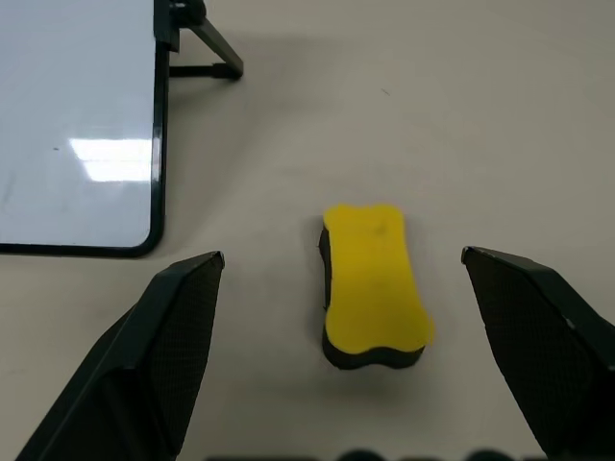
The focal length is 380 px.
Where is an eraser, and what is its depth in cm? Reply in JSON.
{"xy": [372, 285], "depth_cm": 15.2}
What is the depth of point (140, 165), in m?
0.18
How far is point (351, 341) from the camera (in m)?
0.14
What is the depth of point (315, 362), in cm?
16.0
